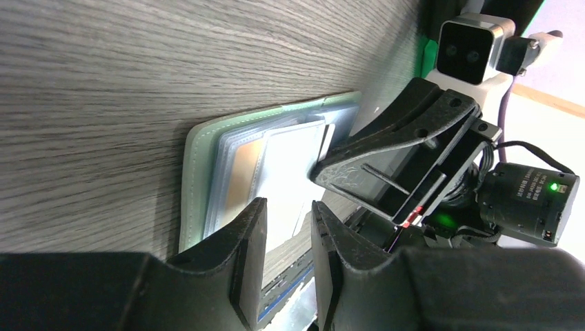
What's the depth to the orange card at column 245, row 173? Round it. Don't use digits. -> fourteen centimetres
camera distance: the spot at pixel column 534, row 235 less than the spot at pixel column 428, row 34? True or false? -> true
What's the distance from my viewpoint to the spot at pixel column 185, row 237? Round it. Don't use digits. -> thirteen centimetres
